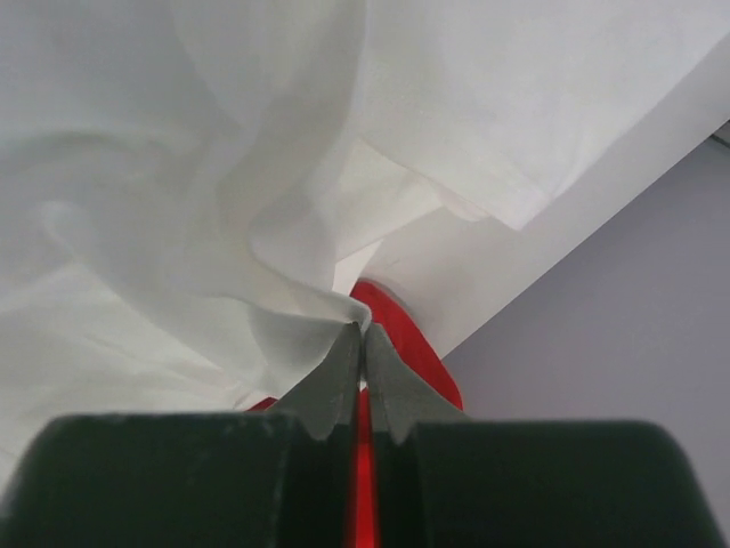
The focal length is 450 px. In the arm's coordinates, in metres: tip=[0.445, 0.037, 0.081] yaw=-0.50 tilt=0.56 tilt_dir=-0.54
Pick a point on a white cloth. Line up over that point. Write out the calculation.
White cloth: at (211, 154)
Going straight down, the gripper lands at: (341, 304)
Error right in the image ≈ -0.020 m
Error up in the image ≈ 0.046 m
Image right, in the arm's axes = (cos(yaw), sin(yaw)) = (cos(-0.50), sin(-0.50)) = (0.878, -0.479)
Image up, in the arm's axes = (-sin(yaw), cos(yaw)) = (0.479, 0.878)
Move = error right * image right + error up * image up = -0.020 * (0.878, -0.479) + 0.046 * (0.479, 0.878) = (0.004, 0.050) m
Target = tip + move = (0.445, 0.037) + (0.004, 0.050) = (0.449, 0.087) m
Length of the move = sqrt(0.004^2 + 0.050^2) = 0.050 m
Lined up already (within 0.02 m)? 0.050 >= 0.02, so no
